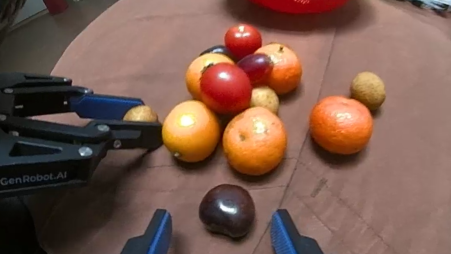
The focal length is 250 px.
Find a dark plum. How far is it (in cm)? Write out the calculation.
Pixel: (227, 209)
Opposite edges: (200, 202), (255, 218)
Apparent size = sqrt((255 - 200)^2 + (218 - 202)^2) = 57 px
Physical size: about 3.0 cm
Distance from the camera = focal length * physical size / apparent size = 250 * 3.0 / 57 = 13.2 cm
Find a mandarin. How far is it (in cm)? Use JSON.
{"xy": [340, 125], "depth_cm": 13.1}
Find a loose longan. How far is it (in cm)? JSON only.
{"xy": [367, 90], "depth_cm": 14.4}
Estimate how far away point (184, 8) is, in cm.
31.6
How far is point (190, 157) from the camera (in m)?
0.152
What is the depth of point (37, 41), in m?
1.859
